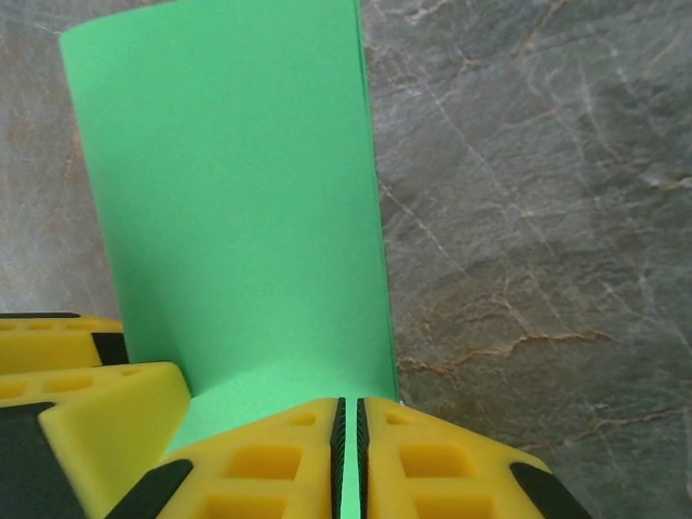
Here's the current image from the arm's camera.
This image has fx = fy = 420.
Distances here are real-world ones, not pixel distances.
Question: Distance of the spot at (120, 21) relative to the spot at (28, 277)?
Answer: 16 centimetres

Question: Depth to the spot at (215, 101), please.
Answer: 10 centimetres

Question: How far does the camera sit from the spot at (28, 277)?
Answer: 21 centimetres

